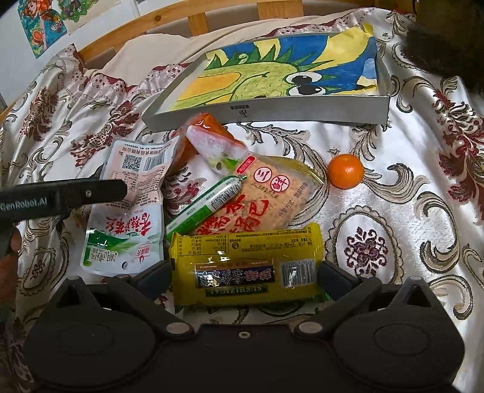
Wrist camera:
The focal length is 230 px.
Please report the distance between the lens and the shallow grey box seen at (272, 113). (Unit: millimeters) about 240 millimeters
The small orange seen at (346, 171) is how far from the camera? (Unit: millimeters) about 184 millimeters
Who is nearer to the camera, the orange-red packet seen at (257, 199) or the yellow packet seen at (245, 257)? the yellow packet
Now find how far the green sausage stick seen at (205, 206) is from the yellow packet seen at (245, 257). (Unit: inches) about 2.5 inches
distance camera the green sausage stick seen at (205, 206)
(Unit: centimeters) about 19.0 centimeters
